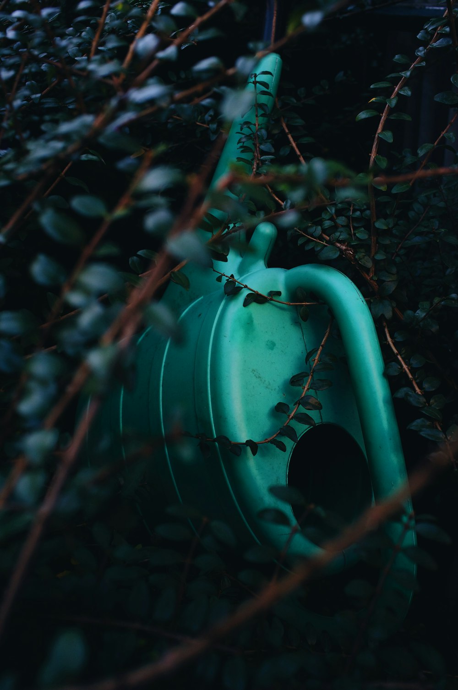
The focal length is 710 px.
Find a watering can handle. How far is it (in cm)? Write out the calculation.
Position in the image: (365, 388)
Opposite edges: (327, 267), (407, 606)
Span in the image = √((407 - 327)² + (606 - 267)²) = 348 px
Actual span ≈ 25.7 cm
Distance = focal length × actual span / span in the image = 710 × 25.7 / 348 = 52.4 cm
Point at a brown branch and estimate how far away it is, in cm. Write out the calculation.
Position in the image: (377, 148)
Opposite edges: (370, 276), (445, 13)
Span in the image = √((445 - 370)² + (276 - 13)²) = 273 px
Actual span ≈ 23.5 cm
Distance = focal length × actual span / span in the image = 710 × 23.5 / 273 = 61.1 cm
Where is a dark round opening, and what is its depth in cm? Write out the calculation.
Position in the image: (329, 480)
Opposite edges: (328, 424), (329, 537)
Span in the image = √((329 - 328)² + (537 - 424)²) = 113 px
Actual span ≈ 10.5 cm
Distance = focal length × actual span / span in the image = 710 × 10.5 / 113 = 66.0 cm
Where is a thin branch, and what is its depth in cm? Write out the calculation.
Position in the image: (401, 361)
Opposite edges: (384, 321), (421, 395)
Span in the image = √((421 - 384)² + (395 - 321)²) = 83 px
Actual span ≈ 6.8 cm
Distance = focal length × actual span / span in the image = 710 × 6.8 / 83 = 58.2 cm
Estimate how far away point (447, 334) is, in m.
0.68
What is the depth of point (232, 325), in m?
0.56
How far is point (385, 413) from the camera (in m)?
0.52
